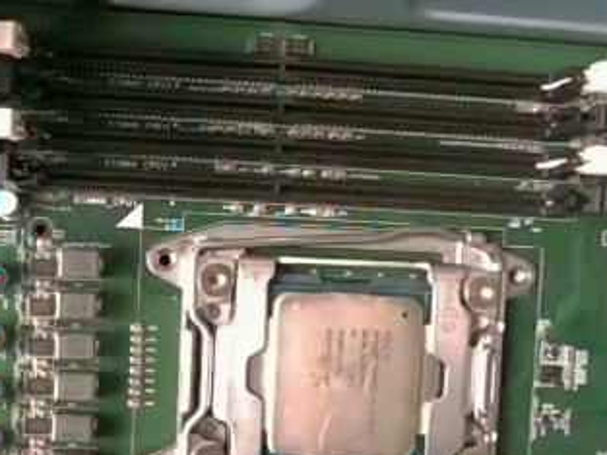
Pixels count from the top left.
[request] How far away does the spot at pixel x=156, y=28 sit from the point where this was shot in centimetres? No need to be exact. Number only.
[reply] 20
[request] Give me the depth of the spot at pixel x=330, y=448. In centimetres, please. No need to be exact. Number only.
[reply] 20
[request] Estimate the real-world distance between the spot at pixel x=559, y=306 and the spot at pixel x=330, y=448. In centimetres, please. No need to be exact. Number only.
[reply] 8
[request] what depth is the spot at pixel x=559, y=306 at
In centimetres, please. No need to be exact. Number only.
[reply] 22
